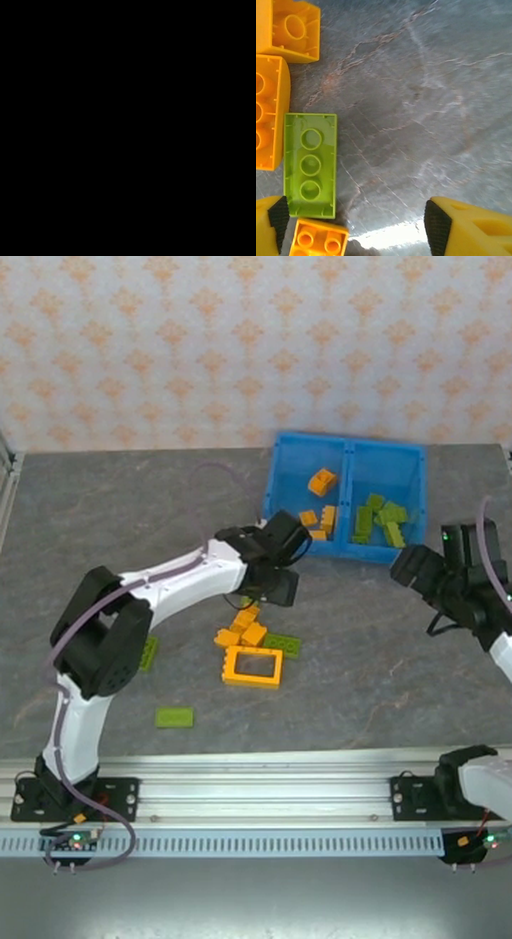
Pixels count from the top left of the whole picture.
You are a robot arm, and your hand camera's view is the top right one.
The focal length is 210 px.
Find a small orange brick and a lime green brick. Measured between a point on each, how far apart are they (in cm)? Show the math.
Small orange brick: at (319, 240), depth: about 12.6 cm
Lime green brick: at (310, 165), depth: about 13.1 cm
Difference across the image: about 4.5 cm
Depth difference = 13.1 - 12.6 = 0.5 cm
Distance = sqrt(difference across the image^2 + depth difference^2) = sqrt(4.5^2 + 0.5^2) = 4.5 cm
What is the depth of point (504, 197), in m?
0.140
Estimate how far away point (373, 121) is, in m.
0.138
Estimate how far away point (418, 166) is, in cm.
14.0
